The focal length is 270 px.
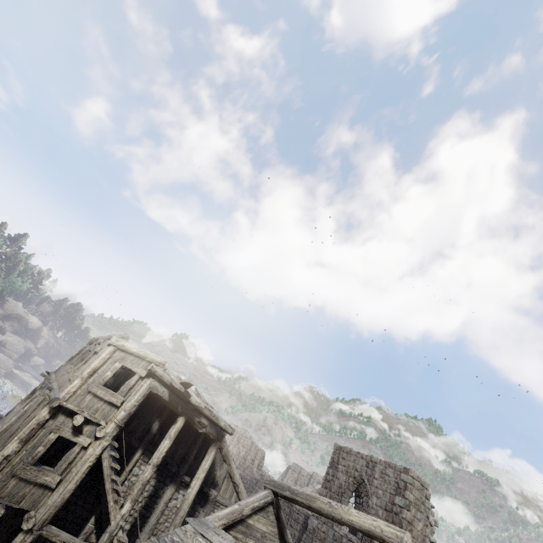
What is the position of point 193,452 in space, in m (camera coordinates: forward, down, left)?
(13.97, 9.32, 3.99)

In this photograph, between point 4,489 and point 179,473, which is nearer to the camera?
point 4,489

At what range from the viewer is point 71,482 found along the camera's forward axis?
365 inches

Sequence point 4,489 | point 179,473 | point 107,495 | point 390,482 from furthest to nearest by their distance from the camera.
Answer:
1. point 390,482
2. point 179,473
3. point 107,495
4. point 4,489

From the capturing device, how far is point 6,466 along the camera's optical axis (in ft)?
28.1

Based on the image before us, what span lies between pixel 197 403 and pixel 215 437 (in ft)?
8.12

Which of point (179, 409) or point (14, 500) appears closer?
point (14, 500)

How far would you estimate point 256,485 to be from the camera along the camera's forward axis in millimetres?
38062

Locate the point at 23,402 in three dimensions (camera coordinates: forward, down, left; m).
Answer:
(14.58, 7.04, 13.33)

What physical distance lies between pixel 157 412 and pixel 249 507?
687 cm

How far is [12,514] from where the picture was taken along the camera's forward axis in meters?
9.77

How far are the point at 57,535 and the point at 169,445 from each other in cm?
392

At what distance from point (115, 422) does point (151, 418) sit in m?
3.09

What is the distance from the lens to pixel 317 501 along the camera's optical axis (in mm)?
8305

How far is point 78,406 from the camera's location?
10016 mm

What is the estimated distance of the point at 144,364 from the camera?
38.3ft

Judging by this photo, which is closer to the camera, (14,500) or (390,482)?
(14,500)

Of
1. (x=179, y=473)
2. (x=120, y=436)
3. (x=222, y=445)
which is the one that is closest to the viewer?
(x=120, y=436)

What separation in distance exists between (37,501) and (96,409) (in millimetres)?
2872

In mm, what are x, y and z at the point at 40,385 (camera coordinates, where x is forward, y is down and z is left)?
(15344, 6449, 13066)

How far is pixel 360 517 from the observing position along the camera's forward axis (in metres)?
7.32

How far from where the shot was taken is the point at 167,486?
13.0m

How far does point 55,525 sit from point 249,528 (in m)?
7.90
